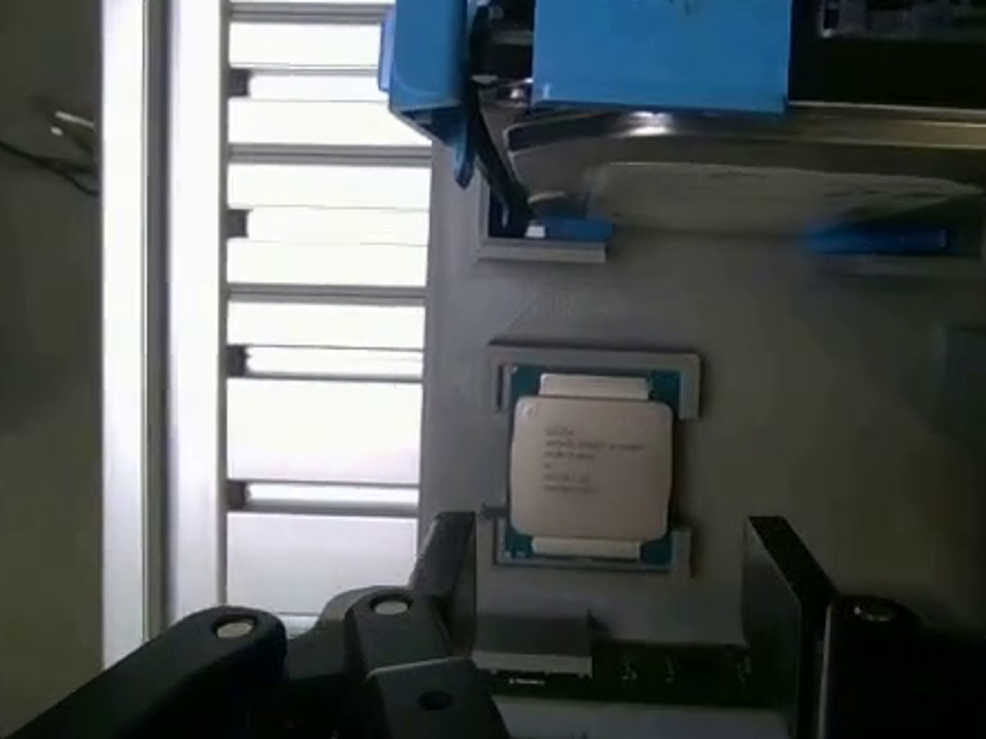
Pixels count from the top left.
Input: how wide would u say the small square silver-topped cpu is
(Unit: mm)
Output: Measured across, the small square silver-topped cpu comes to 42 millimetres.
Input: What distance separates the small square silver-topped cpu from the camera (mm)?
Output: From where the picture was taken, the small square silver-topped cpu is about 232 millimetres away.
